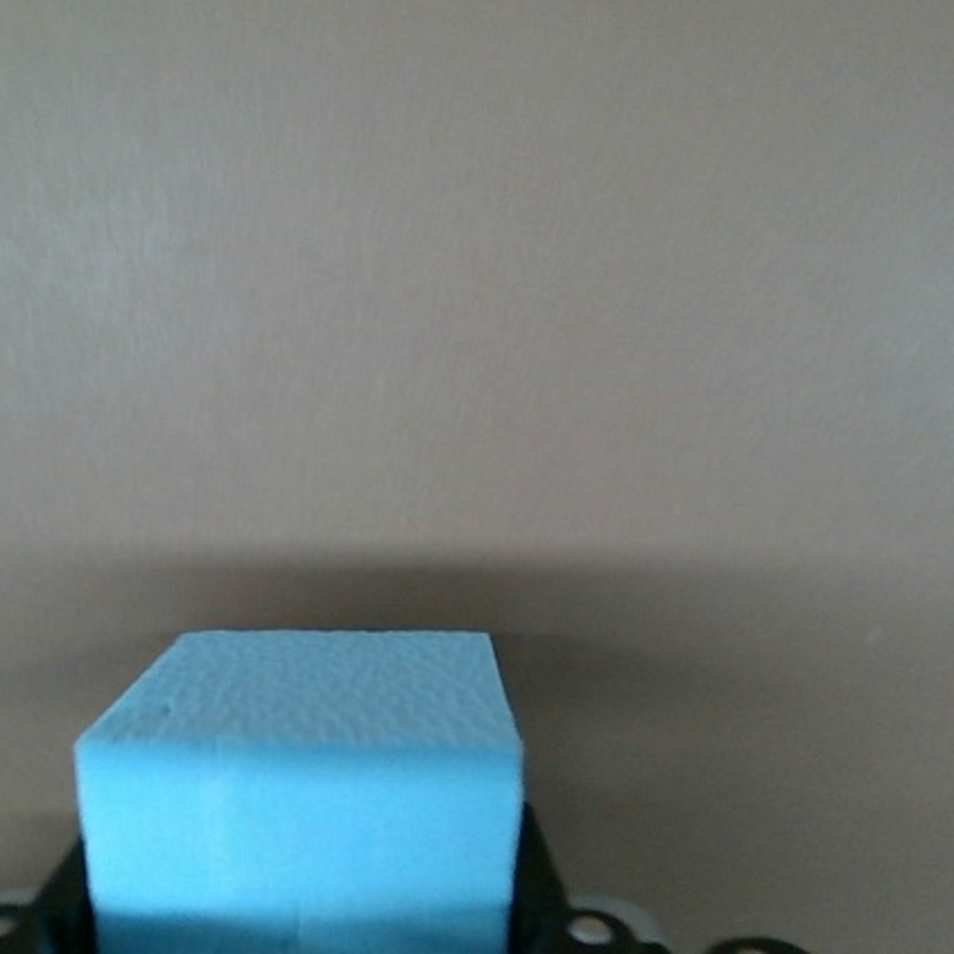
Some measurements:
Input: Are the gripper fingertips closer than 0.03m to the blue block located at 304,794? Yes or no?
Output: no
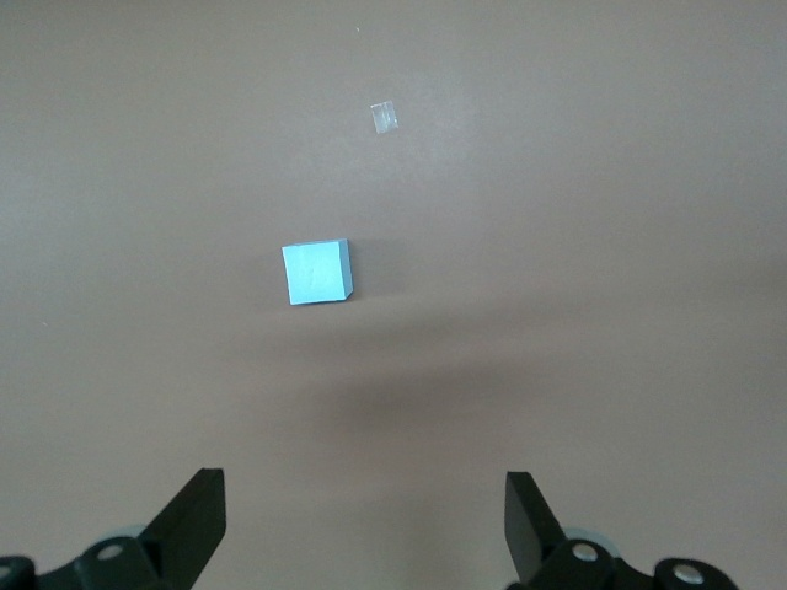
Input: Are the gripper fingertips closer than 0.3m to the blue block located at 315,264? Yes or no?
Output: no
